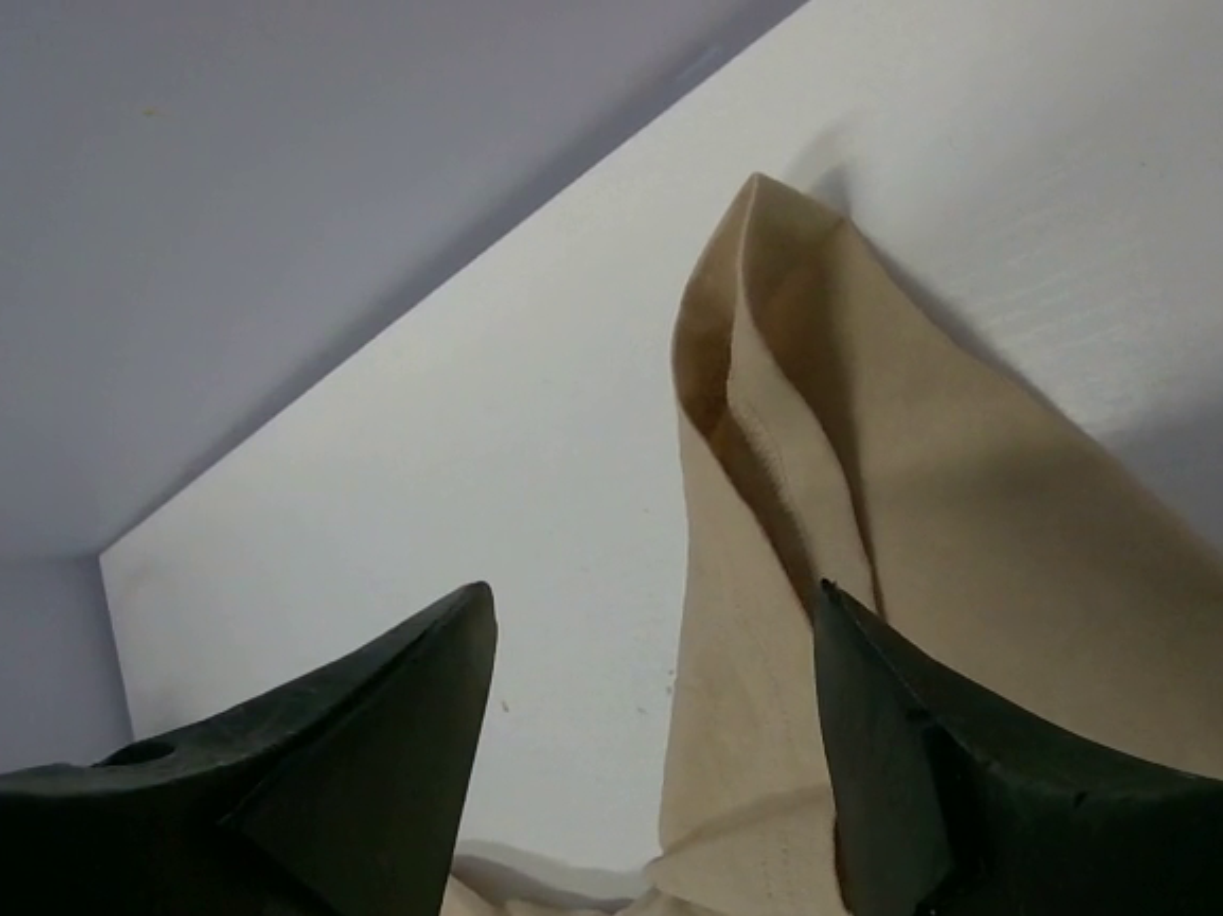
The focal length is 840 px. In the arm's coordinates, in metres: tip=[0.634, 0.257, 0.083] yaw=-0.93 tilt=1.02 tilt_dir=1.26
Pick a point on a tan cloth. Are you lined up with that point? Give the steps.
Tan cloth: at (859, 454)
Going straight down, the gripper lands at: (822, 567)
Error right in the picture ≈ 0.008 m
Error up in the picture ≈ 0.025 m
Picture right, in the arm's axes = (cos(yaw), sin(yaw)) = (cos(-0.93), sin(-0.93)) = (0.598, -0.802)
Picture up, in the arm's axes = (-sin(yaw), cos(yaw)) = (0.802, 0.598)
Move = error right × picture right + error up × picture up = 0.008 × (0.598, -0.802) + 0.025 × (0.802, 0.598) = (0.025, 0.009) m
New position = tip + move = (0.634, 0.257) + (0.025, 0.009) = (0.659, 0.266) m
Distance to move = √(0.025² + 0.009²) = 0.027 m
Lined up (within 0.02 m)? 0.027 ≥ 0.02, so no
